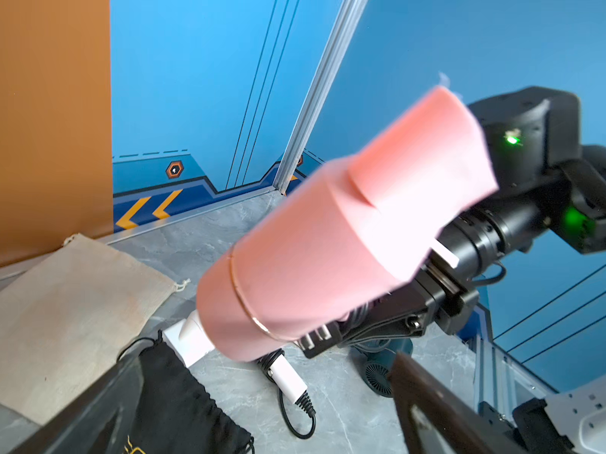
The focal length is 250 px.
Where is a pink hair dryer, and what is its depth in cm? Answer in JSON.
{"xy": [333, 249], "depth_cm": 10.3}
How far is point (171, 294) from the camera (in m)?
0.474
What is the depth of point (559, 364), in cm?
62.0
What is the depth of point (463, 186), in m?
0.094
